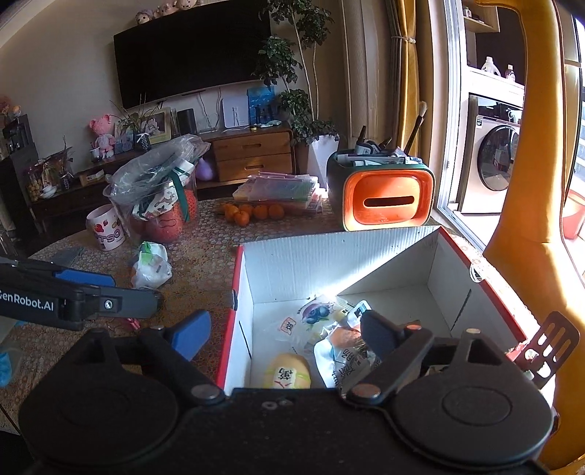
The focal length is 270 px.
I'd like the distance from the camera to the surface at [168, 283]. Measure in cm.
Roughly 46.1 centimeters
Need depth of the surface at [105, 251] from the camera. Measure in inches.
Roughly 22.8 inches
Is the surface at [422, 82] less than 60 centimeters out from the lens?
No
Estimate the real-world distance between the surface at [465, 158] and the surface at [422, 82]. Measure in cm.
Roughly 56.0 centimeters
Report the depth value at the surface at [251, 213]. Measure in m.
Roughly 0.625 meters
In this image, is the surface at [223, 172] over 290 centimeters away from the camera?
No
